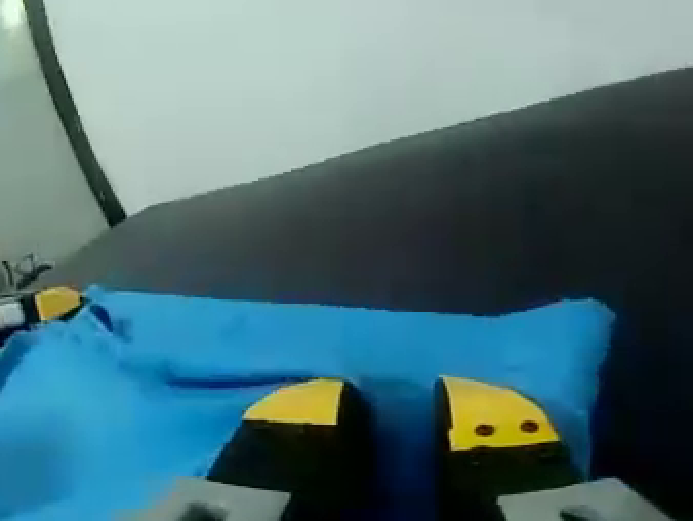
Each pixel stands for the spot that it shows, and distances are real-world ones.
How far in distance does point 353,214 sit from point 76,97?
3.245ft

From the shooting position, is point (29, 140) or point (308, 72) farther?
point (29, 140)

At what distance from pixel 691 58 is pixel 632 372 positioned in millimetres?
348

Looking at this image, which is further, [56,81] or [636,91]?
[56,81]

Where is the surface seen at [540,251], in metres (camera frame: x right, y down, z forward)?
(0.084, -0.002, 0.178)

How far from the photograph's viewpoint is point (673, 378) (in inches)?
3.72

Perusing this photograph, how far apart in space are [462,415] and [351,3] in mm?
452

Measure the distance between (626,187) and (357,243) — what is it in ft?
0.537

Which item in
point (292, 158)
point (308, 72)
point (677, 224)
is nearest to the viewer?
point (677, 224)

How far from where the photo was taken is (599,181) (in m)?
0.198

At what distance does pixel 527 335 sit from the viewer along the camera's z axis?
0.403 feet

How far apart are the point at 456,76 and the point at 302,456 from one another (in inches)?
16.42

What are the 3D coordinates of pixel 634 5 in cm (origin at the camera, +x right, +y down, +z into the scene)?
(25.1, -21.6, 26.9)

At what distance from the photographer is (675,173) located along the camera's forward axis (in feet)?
0.546

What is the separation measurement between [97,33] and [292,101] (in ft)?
1.818

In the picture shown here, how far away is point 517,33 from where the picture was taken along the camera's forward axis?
1.140 feet

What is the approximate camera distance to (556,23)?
12.63 inches

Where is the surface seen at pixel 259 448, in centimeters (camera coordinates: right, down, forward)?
(-1.9, 4.0, 8.4)

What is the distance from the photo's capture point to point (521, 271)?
172mm

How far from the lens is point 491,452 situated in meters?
0.078

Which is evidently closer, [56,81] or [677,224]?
[677,224]

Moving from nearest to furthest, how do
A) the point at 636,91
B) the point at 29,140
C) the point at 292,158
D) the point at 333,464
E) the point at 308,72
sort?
the point at 333,464, the point at 636,91, the point at 308,72, the point at 292,158, the point at 29,140

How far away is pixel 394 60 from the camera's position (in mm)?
434
